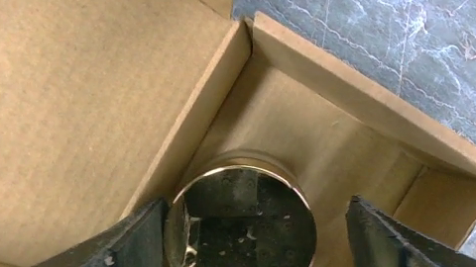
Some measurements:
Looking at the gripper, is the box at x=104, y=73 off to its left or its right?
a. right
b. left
b
